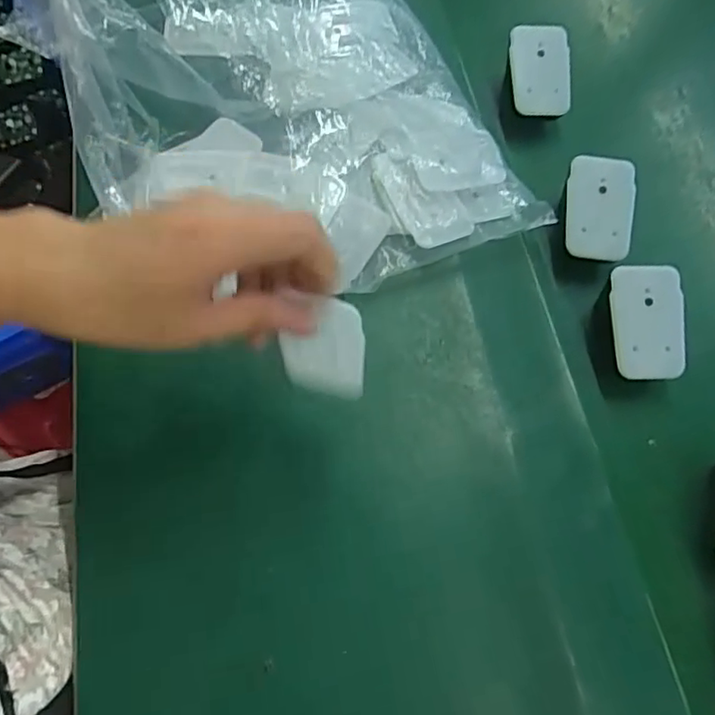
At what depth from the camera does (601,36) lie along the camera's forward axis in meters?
0.475

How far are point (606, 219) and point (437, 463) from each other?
19.0 cm

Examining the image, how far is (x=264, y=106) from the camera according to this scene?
16.50 inches

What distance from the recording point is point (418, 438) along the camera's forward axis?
0.364 metres

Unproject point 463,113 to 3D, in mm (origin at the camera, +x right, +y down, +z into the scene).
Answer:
(74, -171, 424)

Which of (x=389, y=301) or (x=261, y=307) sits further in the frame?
(x=389, y=301)

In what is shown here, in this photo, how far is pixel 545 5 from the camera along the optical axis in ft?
1.825

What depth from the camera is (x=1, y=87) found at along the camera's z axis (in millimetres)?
589

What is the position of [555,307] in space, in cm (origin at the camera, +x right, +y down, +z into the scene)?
(13.0, -3.3, 39.5)

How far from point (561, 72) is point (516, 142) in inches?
2.13

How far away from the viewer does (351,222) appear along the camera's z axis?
1.234ft

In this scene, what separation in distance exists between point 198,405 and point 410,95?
0.856 feet

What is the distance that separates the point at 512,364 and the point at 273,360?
15.0 cm

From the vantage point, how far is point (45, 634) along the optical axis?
30.1 centimetres

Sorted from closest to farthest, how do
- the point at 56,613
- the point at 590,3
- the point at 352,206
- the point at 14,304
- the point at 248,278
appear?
the point at 14,304 < the point at 248,278 < the point at 56,613 < the point at 352,206 < the point at 590,3

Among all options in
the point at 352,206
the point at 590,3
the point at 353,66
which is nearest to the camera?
the point at 352,206

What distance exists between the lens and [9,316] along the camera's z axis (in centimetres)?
25.4

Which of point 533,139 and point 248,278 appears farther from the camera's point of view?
point 533,139

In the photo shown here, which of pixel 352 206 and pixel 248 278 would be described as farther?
pixel 352 206

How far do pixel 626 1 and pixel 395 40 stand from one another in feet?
0.714

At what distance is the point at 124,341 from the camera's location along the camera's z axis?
25.3 centimetres

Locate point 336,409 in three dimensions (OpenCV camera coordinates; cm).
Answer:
(-1.3, 3.2, 36.7)

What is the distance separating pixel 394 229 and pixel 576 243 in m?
0.118
